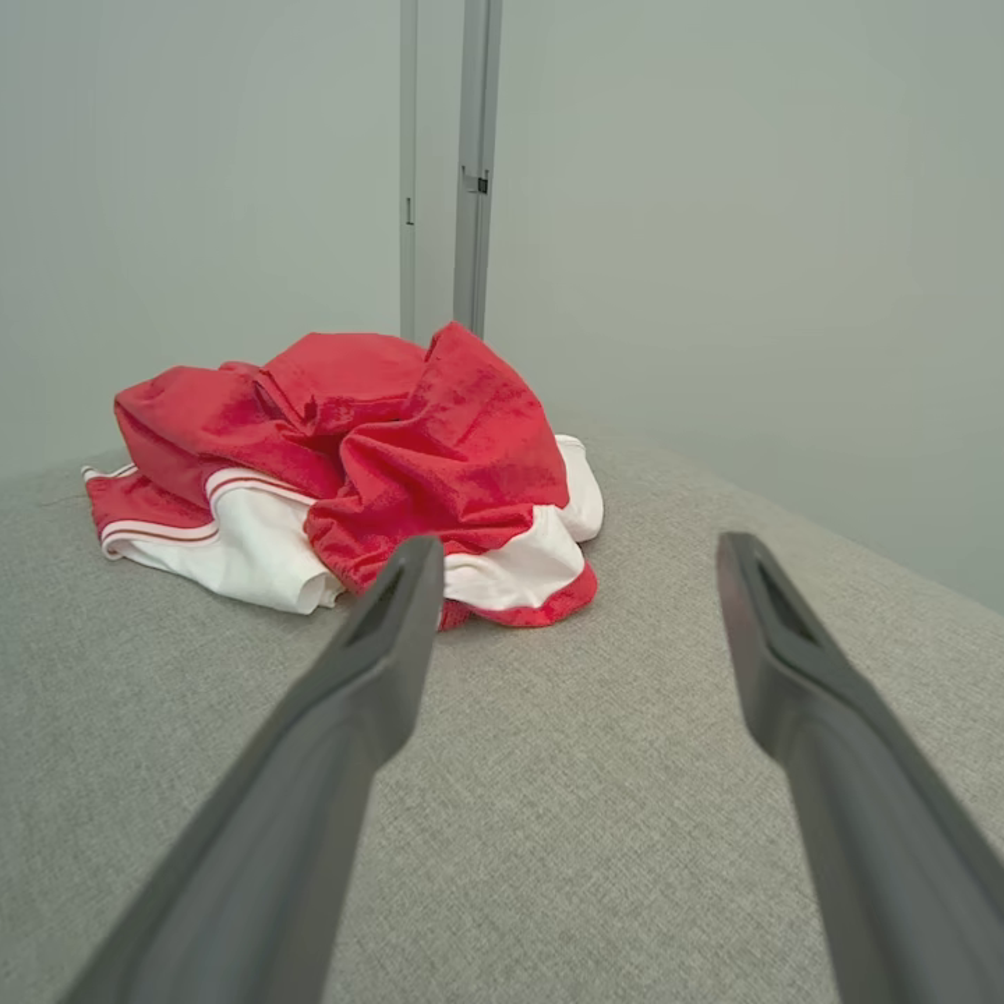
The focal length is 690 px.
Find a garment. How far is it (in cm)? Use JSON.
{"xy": [360, 444], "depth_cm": 34.3}
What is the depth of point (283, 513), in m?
0.350
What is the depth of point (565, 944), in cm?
20.8
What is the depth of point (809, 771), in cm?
7.6
